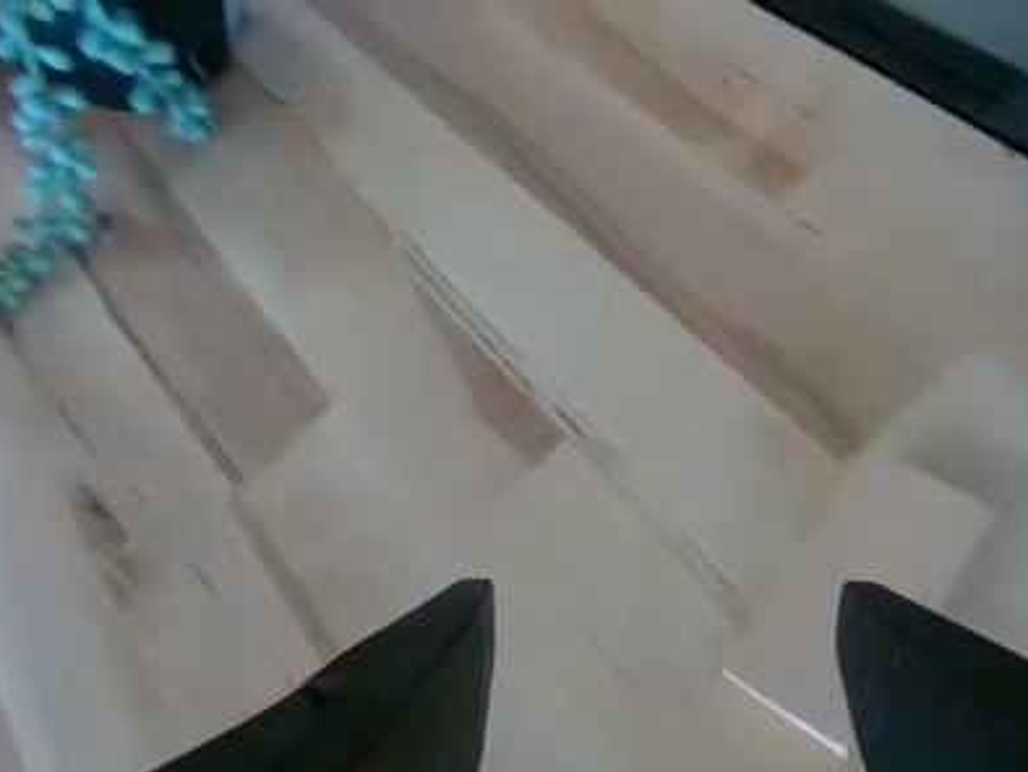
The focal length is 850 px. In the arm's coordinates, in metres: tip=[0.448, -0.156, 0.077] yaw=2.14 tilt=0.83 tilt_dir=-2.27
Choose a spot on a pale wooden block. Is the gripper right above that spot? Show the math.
Pale wooden block: at (901, 530)
Spot straight below the gripper: (773, 722)
Offset right in the picture ≈ 0.032 m
Offset up in the picture ≈ 0.040 m
Picture right, in the arm's axes = (cos(yaw), sin(yaw)) = (cos(2.14), sin(2.14)) = (-0.539, 0.842)
Picture up, in the arm's axes = (-sin(yaw), cos(yaw)) = (-0.842, -0.539)
Move = offset right × picture right + offset up × picture up = 0.032 × (-0.539, 0.842) + 0.040 × (-0.842, -0.539) = (-0.051, 0.005) m
New position = tip + move = (0.448, -0.156) + (-0.051, 0.005) = (0.397, -0.151) m
Distance to move = √((-0.051)² + 0.005²) = 0.051 m
Lined up (within 0.02 m)? 0.051 ≥ 0.02, so no
